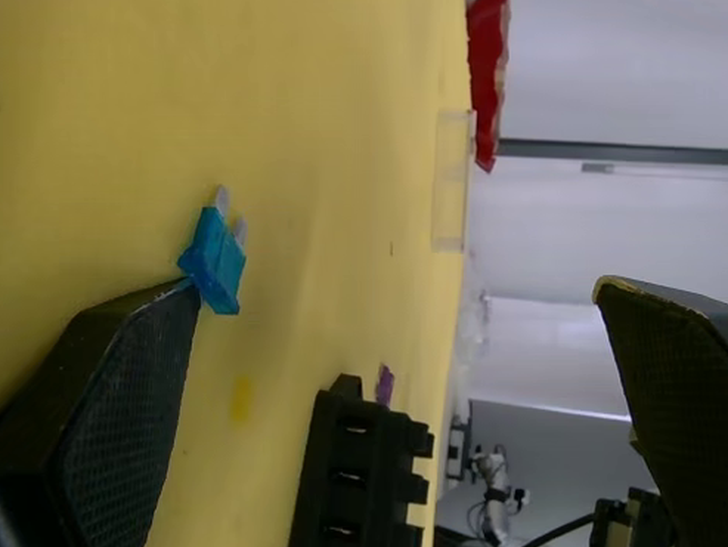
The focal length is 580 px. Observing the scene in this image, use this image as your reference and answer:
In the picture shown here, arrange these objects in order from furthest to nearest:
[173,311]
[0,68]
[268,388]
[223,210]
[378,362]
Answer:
[378,362] > [268,388] > [223,210] > [173,311] > [0,68]

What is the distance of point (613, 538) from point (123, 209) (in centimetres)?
26.8

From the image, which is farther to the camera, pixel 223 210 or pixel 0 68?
pixel 223 210

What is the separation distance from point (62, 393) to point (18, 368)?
11 millimetres

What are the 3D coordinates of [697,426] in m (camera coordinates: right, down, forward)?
(0.042, 0.019, 0.074)

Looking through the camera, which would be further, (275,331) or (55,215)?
(275,331)

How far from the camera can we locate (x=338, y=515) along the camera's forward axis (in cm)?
17.4

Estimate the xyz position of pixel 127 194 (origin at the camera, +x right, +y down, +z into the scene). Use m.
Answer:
(-0.036, -0.012, 0.086)

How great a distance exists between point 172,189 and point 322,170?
0.082m

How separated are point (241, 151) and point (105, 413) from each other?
0.069m

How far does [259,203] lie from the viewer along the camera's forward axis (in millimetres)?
130

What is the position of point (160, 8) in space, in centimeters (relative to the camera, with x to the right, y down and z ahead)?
(-3.2, -4.2, 8.9)

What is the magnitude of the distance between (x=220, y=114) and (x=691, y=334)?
0.087 m

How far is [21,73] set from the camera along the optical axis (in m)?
0.065

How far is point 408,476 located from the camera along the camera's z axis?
18.8cm

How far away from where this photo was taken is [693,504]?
0.251 ft

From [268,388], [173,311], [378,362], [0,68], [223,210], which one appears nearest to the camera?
[0,68]

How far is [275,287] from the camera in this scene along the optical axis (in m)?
0.145

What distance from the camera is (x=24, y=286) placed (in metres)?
0.067

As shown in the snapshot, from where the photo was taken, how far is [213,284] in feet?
0.341

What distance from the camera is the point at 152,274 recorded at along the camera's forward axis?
0.304 feet

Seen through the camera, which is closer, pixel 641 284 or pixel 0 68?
pixel 0 68
